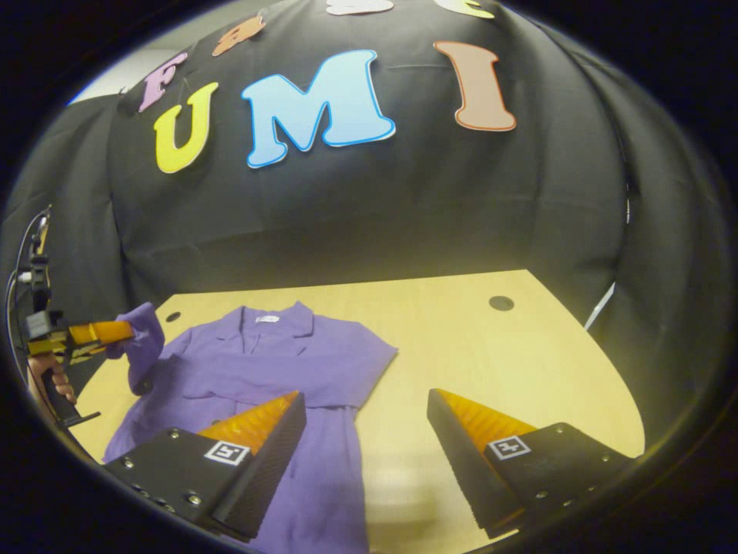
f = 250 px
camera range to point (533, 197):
46.0 centimetres
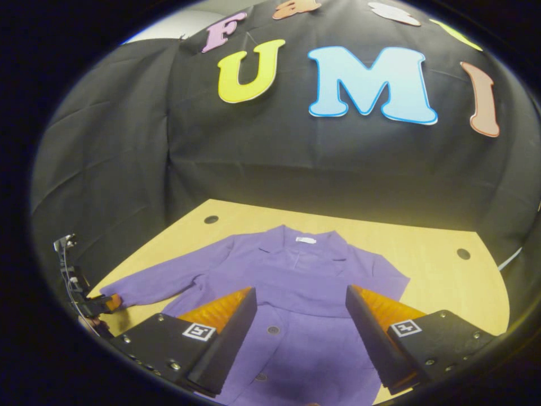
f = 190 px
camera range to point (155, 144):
75.9 centimetres
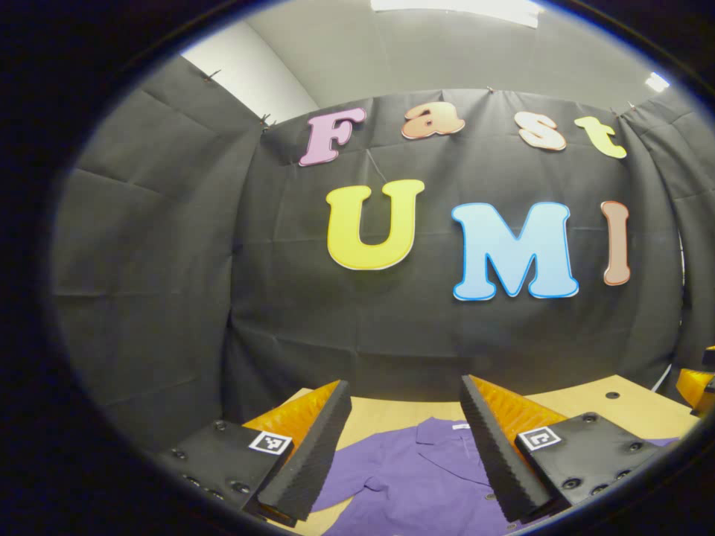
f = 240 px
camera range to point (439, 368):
62.1 centimetres
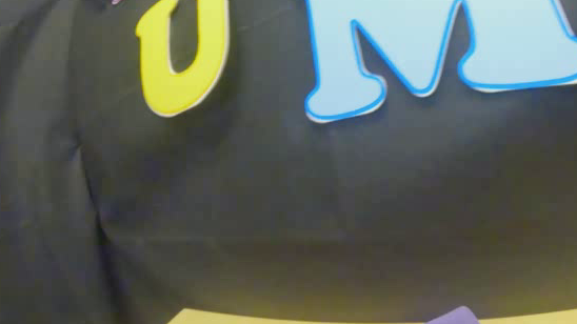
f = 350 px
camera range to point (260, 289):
58.0 centimetres
